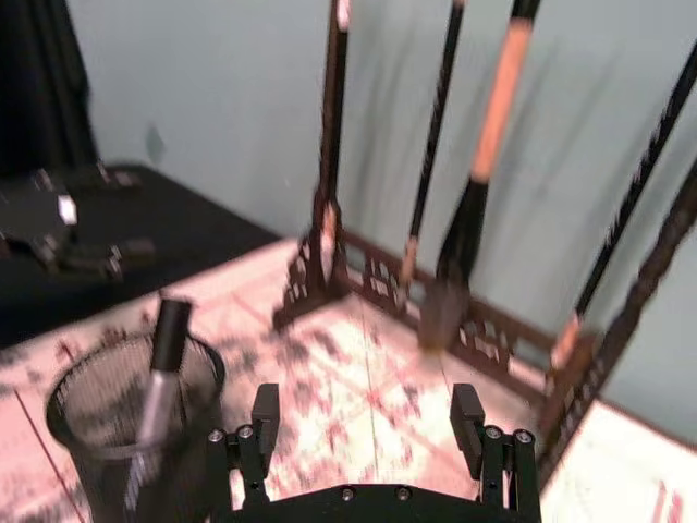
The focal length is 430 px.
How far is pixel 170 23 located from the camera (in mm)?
669

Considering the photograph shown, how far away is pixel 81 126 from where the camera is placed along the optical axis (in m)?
0.879

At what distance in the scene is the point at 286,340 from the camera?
465 millimetres

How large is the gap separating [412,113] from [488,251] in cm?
15.7

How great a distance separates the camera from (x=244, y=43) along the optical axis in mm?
571

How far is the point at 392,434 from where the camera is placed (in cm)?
37.0

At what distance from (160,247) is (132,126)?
0.352 m

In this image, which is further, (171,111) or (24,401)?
(171,111)

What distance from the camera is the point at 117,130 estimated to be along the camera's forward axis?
35.37 inches

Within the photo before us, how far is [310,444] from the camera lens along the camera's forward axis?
35.6cm

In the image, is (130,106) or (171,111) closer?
(171,111)

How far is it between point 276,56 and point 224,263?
28.0cm

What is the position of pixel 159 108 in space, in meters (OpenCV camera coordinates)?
(-0.333, -0.274, 0.761)

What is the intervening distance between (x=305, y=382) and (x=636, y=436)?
30.1cm

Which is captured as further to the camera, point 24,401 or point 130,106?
point 130,106

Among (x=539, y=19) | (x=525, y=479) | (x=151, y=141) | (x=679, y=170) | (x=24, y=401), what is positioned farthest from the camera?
(x=151, y=141)

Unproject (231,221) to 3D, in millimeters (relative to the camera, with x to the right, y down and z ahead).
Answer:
(-187, -66, 701)

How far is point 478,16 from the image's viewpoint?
365 millimetres

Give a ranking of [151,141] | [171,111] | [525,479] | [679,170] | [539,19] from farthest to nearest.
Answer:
[151,141] > [171,111] > [539,19] > [679,170] > [525,479]

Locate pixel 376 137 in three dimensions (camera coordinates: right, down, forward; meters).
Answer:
(0.033, -0.136, 0.471)

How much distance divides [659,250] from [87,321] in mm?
519

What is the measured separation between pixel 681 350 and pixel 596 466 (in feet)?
0.385

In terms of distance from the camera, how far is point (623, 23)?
0.300 m
